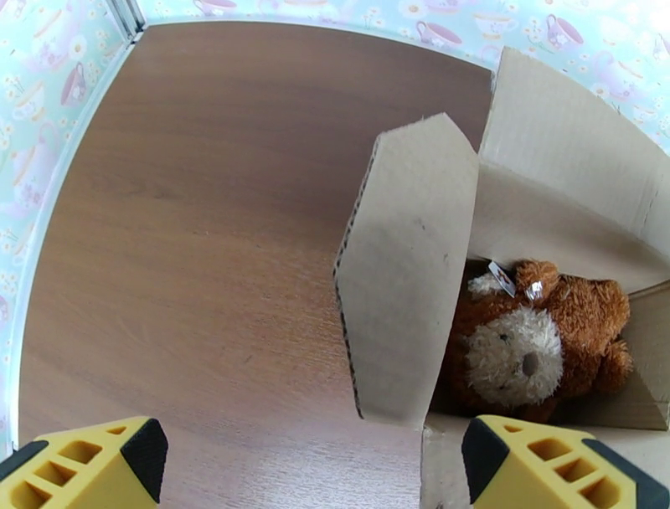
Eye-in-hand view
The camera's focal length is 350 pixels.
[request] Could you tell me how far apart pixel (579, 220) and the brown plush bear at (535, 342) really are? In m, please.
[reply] 0.091 metres or so.
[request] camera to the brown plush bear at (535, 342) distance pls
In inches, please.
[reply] The depth is 8.2 inches.
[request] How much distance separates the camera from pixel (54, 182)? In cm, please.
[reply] Close to 35.9 centimetres.
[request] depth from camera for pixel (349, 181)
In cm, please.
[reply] I'd estimate 32.7 centimetres.
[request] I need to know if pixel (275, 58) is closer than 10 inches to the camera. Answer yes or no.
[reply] no
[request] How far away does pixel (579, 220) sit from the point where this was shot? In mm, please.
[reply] 171 millimetres.
